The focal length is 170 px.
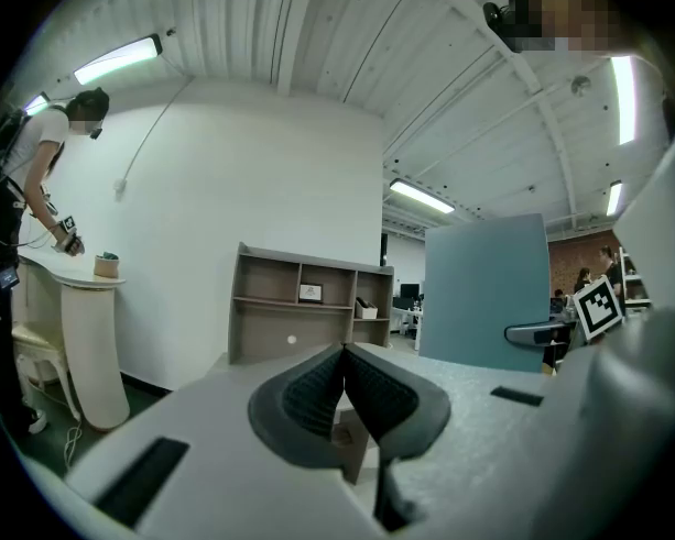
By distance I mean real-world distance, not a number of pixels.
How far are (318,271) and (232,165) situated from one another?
2.809ft

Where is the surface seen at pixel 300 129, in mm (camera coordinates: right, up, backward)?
(-277, 1032, -974)

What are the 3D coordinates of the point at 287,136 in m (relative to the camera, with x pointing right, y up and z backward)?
(-0.350, 0.932, -0.944)

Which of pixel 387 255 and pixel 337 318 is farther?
pixel 387 255

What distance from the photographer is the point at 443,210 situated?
216.6cm

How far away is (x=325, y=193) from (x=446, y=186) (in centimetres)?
231.0

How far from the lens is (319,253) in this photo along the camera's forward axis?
98.1 centimetres

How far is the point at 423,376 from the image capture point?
0.06m

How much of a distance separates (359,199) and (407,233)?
3382 millimetres

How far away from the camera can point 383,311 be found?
101.4 cm

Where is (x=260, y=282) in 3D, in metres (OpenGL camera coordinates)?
(-0.417, -0.067, -0.851)

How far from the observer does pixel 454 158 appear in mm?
1598

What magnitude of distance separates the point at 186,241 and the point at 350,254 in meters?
0.97

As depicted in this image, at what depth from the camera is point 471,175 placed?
1779mm

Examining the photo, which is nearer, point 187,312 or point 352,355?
point 352,355

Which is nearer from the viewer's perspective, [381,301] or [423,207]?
[381,301]

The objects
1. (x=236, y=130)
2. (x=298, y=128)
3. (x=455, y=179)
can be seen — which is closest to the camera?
(x=236, y=130)

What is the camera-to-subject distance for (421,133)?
1353 mm

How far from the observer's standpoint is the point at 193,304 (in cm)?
72.7

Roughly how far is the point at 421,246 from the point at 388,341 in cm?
419.8

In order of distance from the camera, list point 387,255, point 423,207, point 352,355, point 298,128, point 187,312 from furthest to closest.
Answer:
point 387,255 > point 423,207 > point 298,128 > point 187,312 > point 352,355

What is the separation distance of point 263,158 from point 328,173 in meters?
0.44

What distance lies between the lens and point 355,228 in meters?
1.07
